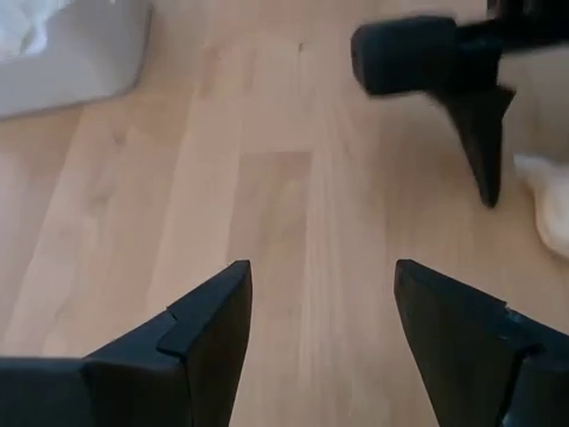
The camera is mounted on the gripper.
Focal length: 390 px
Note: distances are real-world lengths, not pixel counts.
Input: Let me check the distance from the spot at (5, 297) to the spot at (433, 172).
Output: Roughly 28.7 centimetres
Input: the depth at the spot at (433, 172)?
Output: Roughly 22.9 centimetres
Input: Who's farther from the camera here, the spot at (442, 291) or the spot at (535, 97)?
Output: The spot at (535, 97)
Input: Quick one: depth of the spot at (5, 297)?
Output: Roughly 25.4 centimetres
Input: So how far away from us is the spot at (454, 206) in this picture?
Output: Roughly 21.8 centimetres
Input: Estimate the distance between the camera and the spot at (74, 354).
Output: Roughly 22.8 centimetres
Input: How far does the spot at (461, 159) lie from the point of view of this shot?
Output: Roughly 22.9 centimetres
